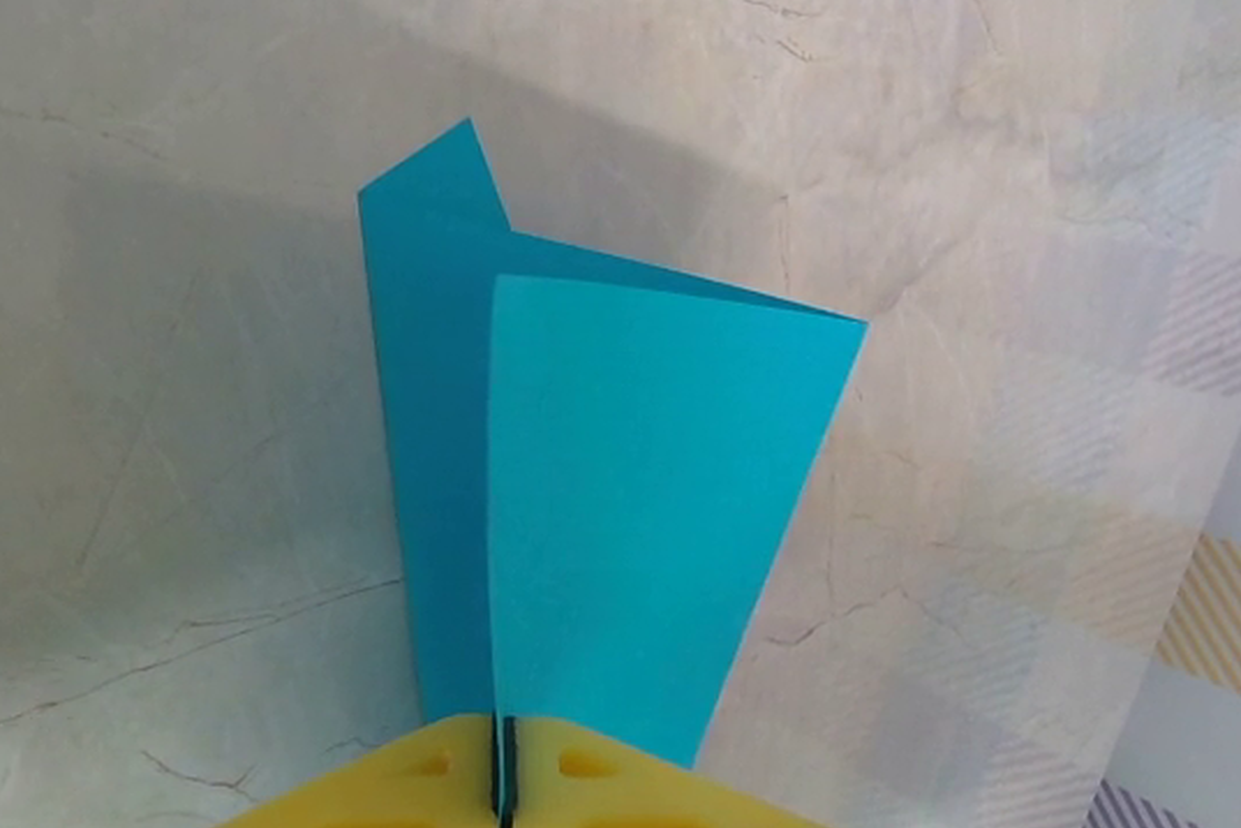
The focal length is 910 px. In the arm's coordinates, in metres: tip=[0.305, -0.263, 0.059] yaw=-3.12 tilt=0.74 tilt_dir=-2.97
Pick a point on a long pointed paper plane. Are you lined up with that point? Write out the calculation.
Long pointed paper plane: pixel (604, 468)
Spot straight below the gripper: (300, 611)
Gap right in the picture ≈ 0.048 m
Gap up in the picture ≈ 0.010 m
Picture right, in the arm's axes = (cos(yaw), sin(yaw)) = (cos(-3.12), sin(-3.12)) = (-1.000, -0.022)
Picture up, in the arm's axes = (-sin(yaw), cos(yaw)) = (0.022, -1.000)
Move = gap right · picture right + gap up · picture up = 0.048 · (-1.000, -0.022) + 0.010 · (0.022, -1.000) = (-0.048, -0.011) m
Target = tip + move = (0.305, -0.263) + (-0.048, -0.011) = (0.257, -0.274) m
Length of the move = √((-0.048)² + (-0.011)²) = 0.049 m
Lined up (within 0.02 m)? 0.049 ≥ 0.02, so no
